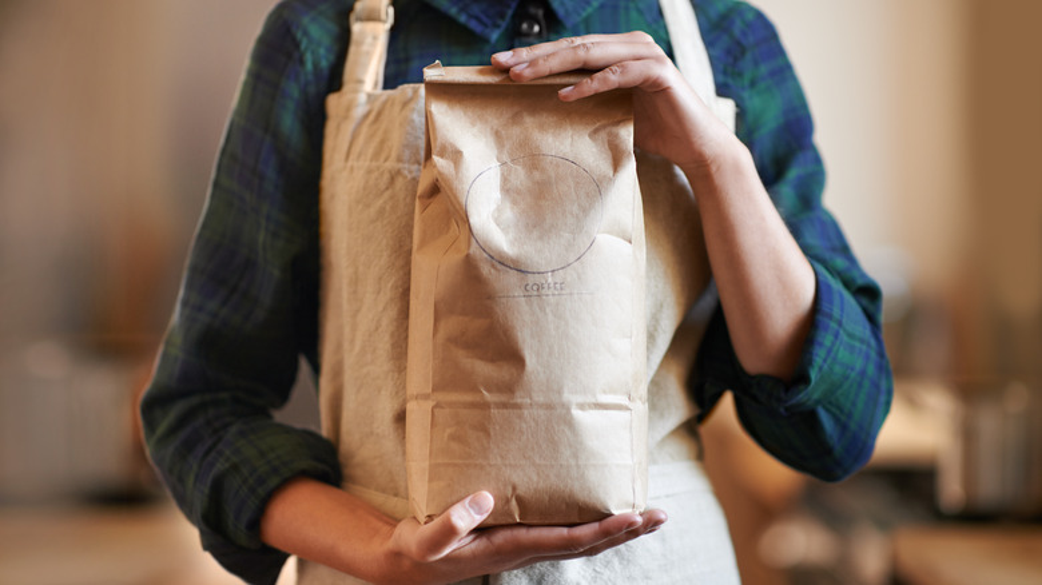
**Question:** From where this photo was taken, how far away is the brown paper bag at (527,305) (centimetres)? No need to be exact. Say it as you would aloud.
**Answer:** Eighty-nine centimetres

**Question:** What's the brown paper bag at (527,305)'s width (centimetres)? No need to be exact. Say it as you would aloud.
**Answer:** Fifteen centimetres

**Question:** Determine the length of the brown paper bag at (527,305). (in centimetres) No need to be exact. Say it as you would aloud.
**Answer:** Twenty-eight centimetres

